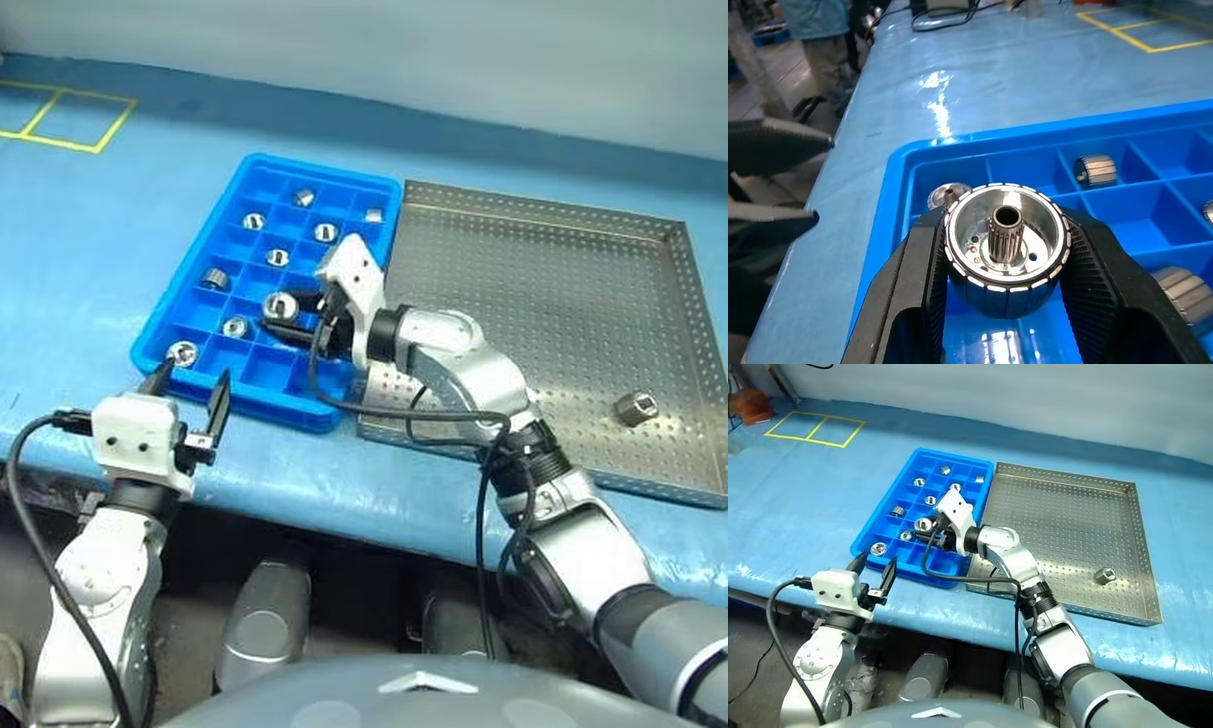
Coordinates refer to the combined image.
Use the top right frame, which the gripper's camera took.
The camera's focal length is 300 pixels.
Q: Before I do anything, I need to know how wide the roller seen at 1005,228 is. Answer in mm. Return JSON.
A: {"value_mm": 32}
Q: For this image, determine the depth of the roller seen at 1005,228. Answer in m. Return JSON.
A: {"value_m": 0.076}
